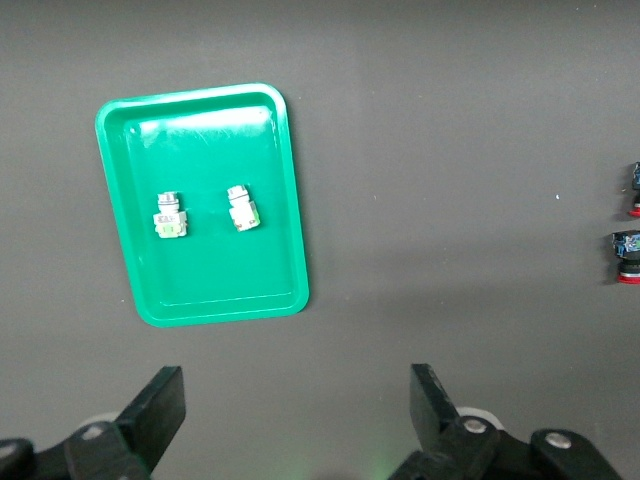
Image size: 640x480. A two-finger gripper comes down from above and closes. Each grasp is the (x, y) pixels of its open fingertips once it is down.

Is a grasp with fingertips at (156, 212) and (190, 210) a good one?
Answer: Yes

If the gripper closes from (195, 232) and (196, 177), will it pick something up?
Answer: No

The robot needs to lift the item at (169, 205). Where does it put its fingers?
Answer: [[159, 192], [187, 238]]

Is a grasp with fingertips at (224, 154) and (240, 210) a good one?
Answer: No

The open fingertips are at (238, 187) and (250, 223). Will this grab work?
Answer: No

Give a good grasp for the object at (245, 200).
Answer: [[227, 210], [262, 200]]

